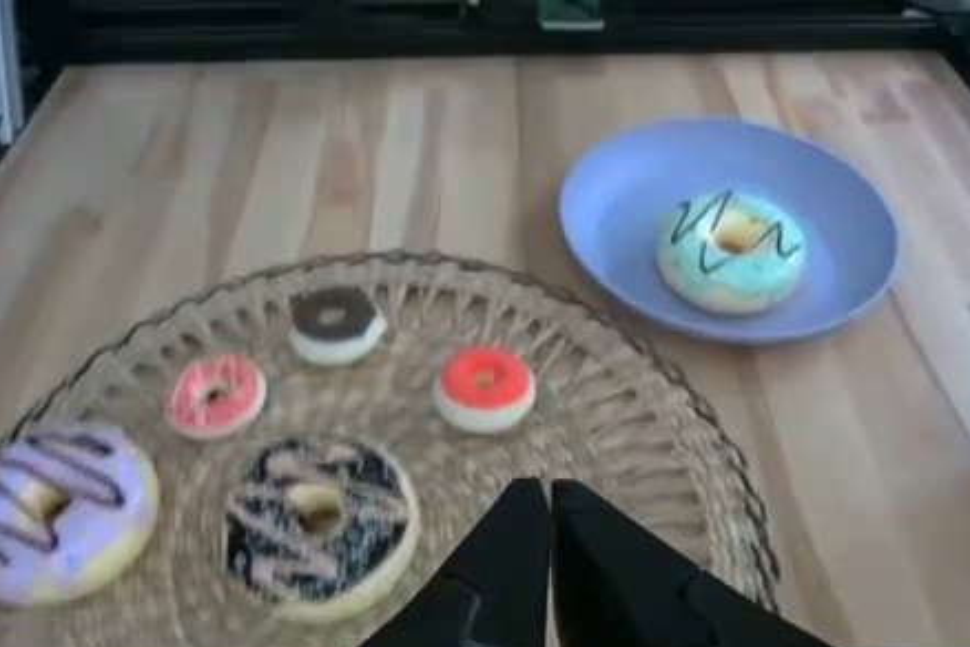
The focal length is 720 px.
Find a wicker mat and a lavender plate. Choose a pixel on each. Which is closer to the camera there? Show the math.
Wicker mat: pixel (672, 477), depth ≈ 34.2 cm
Lavender plate: pixel (849, 211), depth ≈ 43.9 cm
Compare the depths: 34.2 < 43.9
Closer: wicker mat
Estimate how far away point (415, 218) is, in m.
0.464
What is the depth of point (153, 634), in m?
0.299
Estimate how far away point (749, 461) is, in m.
0.350
